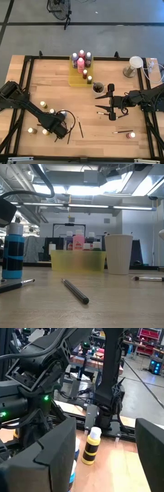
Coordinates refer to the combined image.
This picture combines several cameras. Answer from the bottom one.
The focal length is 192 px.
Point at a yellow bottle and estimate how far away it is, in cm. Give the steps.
Position in the image: (90, 445)
Edges: (87, 464), (96, 426)
Size in pixels = √((96 − 87)² + (464 − 426)²) = 39 px
Physical size ≈ 10.5 cm
Distance from the camera = focal length × physical size / size in pixels = 192 × 10.5 / 39 = 51.7 cm
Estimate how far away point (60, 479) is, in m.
0.072
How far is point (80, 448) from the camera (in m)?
0.557
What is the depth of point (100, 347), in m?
2.326
